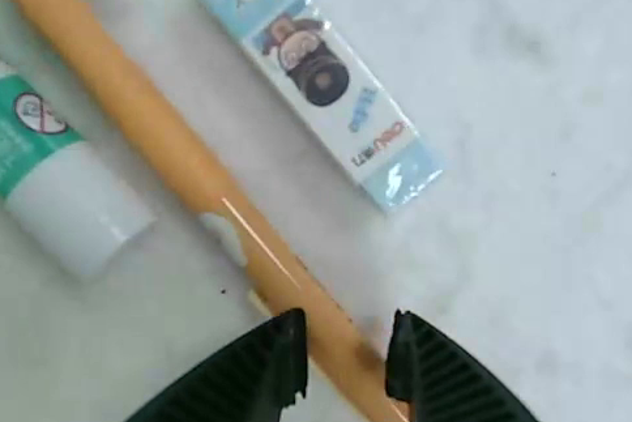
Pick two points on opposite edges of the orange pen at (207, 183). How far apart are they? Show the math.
Physical size ≈ 1.2 cm
Endpoints: (184, 203), (225, 169)
Apparent size = √((225 − 184)² + (203 − 169)²) = 53 px
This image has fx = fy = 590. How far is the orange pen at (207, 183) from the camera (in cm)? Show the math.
Distance = focal length × physical size ÷ apparent size = 590 × 1.2 ÷ 53 = 13.4 cm
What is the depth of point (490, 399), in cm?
10.0
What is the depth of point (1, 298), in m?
0.141
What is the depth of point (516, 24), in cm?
13.2
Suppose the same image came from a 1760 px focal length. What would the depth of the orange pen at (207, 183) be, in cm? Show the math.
Distance = focal length × physical size ÷ apparent size = 1760 × 1.2 ÷ 53 = 39.8 cm
